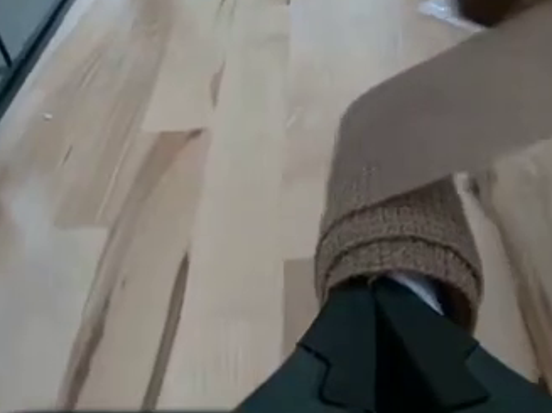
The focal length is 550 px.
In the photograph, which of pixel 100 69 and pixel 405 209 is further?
pixel 100 69

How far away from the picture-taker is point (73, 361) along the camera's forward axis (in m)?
0.226

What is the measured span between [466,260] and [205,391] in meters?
0.133

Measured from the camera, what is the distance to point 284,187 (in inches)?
11.01

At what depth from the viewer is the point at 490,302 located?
215 millimetres

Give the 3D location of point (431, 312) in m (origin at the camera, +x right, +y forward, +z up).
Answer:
(0.024, 0.084, -0.017)

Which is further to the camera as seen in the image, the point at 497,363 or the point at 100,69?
the point at 100,69

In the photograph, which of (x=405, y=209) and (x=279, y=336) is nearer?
(x=405, y=209)

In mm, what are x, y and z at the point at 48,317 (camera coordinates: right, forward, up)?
(-97, 243, -48)

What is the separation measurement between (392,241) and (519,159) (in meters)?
0.196

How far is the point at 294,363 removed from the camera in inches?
2.70

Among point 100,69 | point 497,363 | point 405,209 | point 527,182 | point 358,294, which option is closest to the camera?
point 497,363

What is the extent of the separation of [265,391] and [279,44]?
34.6 centimetres

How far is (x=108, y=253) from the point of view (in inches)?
10.41

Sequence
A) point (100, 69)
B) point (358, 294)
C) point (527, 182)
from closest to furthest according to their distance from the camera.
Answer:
point (358, 294) < point (527, 182) < point (100, 69)

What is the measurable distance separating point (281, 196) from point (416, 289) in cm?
17.9

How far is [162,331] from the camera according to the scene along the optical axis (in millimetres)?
229

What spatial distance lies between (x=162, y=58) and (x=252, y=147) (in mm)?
126

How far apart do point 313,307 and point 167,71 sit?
217mm

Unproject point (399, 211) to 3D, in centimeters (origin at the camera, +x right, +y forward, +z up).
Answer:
(2.6, 11.3, -0.1)

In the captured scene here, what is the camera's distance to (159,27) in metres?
0.422

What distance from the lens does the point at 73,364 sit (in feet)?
0.737

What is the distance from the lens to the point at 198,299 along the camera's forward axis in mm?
238
